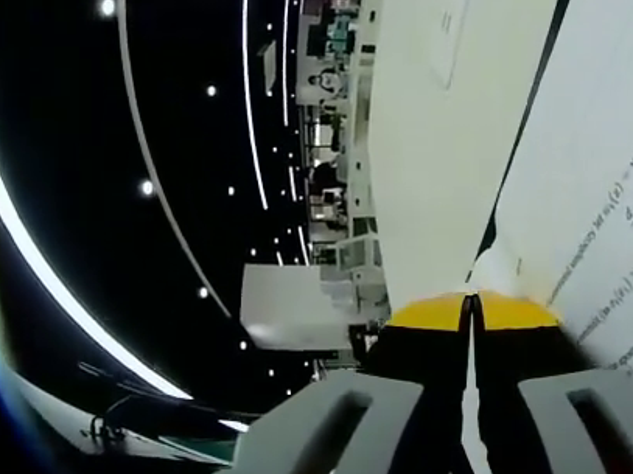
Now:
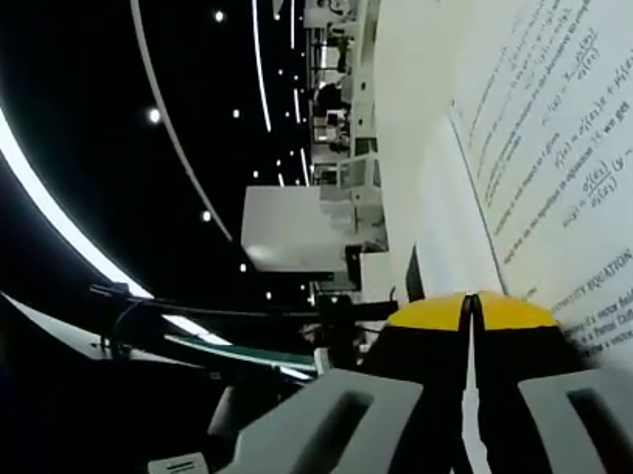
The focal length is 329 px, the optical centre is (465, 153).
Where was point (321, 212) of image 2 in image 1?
[321, 291]
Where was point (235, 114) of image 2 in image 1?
[230, 191]
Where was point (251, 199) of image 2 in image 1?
[249, 277]
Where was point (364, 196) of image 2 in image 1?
[365, 275]
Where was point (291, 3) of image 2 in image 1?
[283, 80]
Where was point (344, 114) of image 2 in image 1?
[340, 192]
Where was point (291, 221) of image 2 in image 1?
[291, 300]
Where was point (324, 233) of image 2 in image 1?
[326, 313]
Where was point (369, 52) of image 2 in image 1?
[362, 130]
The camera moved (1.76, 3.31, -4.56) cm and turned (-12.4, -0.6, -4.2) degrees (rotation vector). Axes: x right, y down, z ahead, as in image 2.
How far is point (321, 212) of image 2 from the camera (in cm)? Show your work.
Match in image 1: (321, 291)
Lens distortion: too large to triangulate
Depth ≈ 406.2 cm
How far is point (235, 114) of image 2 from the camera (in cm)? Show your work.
Match in image 1: (230, 191)
Lens distortion: too large to triangulate
Depth ≈ 392.7 cm
